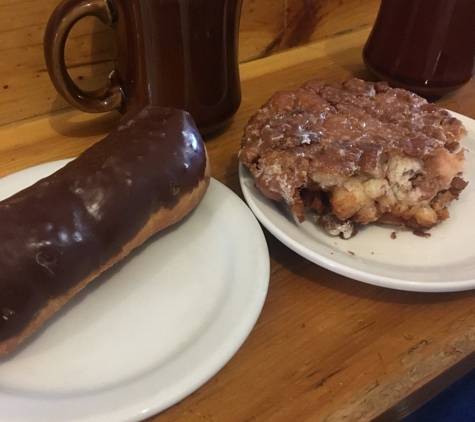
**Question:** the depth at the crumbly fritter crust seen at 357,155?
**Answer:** 37.5 cm

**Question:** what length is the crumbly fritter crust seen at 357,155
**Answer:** 12.0 cm

